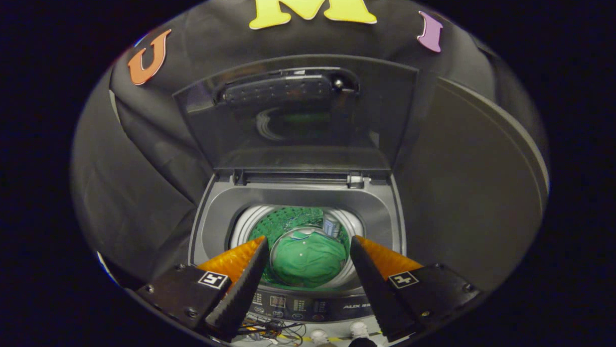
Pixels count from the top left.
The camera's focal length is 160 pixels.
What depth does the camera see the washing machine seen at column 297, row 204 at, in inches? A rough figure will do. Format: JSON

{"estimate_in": 13}

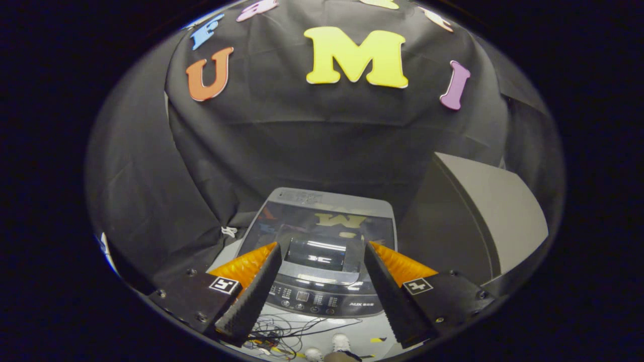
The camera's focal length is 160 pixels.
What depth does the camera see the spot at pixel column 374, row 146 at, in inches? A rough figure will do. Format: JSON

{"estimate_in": 17}

